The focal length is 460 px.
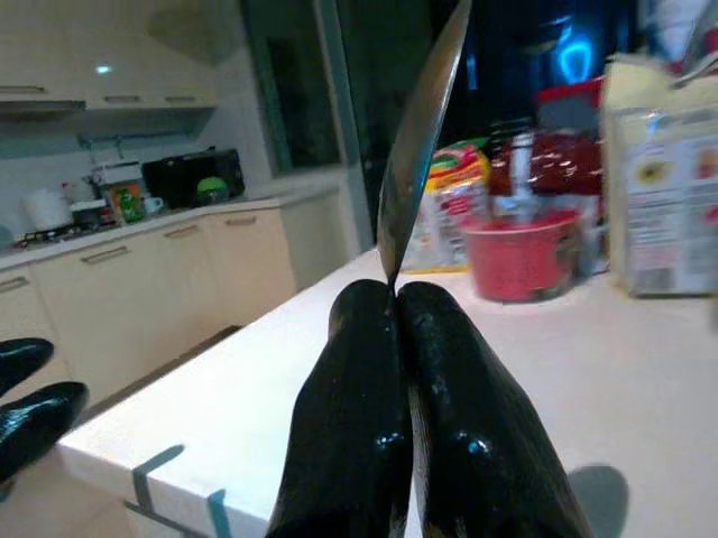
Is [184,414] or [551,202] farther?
[551,202]

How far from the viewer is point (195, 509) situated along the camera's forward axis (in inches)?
11.00

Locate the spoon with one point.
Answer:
(421, 133)

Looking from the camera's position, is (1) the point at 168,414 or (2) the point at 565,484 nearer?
(2) the point at 565,484

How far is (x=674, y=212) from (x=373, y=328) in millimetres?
430

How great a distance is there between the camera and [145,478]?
30.5 centimetres

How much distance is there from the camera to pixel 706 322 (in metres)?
0.371

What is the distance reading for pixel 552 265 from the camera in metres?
0.455

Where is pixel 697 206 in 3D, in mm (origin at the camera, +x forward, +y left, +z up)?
(390, -293, 50)

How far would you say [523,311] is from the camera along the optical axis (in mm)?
457

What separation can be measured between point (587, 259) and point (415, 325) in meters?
0.488

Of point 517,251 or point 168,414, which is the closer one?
point 168,414

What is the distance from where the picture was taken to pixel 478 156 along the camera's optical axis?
602mm

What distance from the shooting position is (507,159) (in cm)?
55.5

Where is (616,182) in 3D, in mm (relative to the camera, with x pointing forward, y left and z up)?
(427, -245, 78)

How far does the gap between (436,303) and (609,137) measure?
42.7 cm

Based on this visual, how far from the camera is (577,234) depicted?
0.465 m

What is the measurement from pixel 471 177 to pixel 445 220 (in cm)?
6.3
